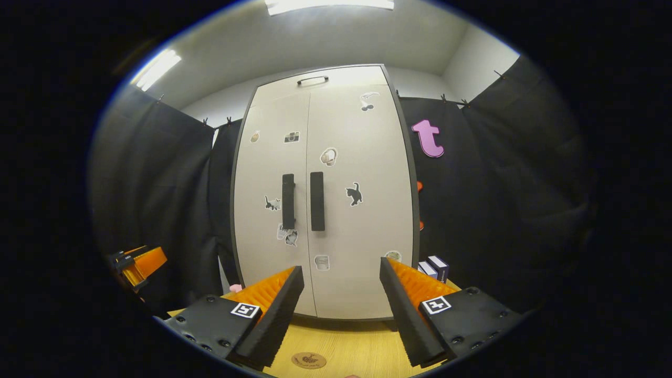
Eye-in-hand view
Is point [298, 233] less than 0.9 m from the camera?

yes

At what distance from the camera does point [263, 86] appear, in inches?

approx. 22.1 in

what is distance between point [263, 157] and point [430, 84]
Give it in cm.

approx. 212.8 cm

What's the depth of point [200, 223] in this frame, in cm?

approx. 111.1 cm

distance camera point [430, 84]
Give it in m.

approx. 1.378 m

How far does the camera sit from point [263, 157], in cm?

approx. 50.7 cm

